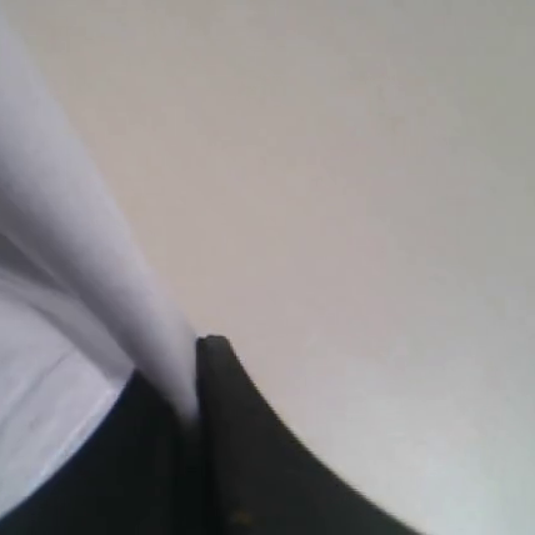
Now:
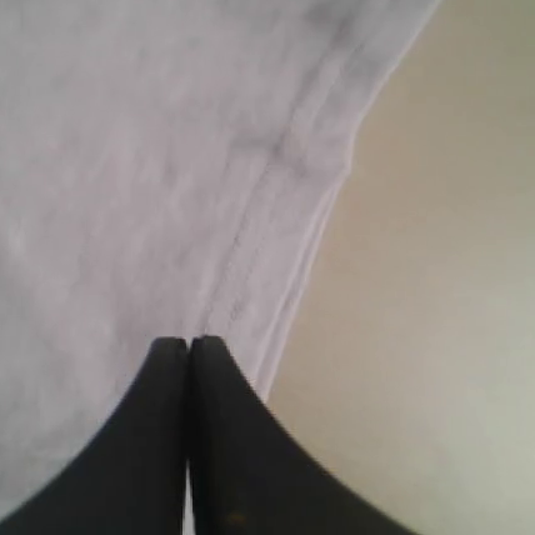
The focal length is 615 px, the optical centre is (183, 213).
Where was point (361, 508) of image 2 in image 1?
on the gripper
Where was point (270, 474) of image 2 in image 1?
on the gripper
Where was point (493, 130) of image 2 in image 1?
[383, 233]
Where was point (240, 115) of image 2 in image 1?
[184, 146]
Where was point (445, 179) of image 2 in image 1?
[334, 258]
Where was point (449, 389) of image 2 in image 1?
hidden
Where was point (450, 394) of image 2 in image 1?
hidden
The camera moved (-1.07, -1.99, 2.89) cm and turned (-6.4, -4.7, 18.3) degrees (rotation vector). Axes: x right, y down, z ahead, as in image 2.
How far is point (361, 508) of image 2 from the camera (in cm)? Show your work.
Match in image 1: it moves with the camera, so can't triangulate
Estimated depth: about 6.6 cm
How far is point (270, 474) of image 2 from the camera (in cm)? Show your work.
Match in image 1: it moves with the camera, so can't triangulate
Estimated depth: about 7.3 cm
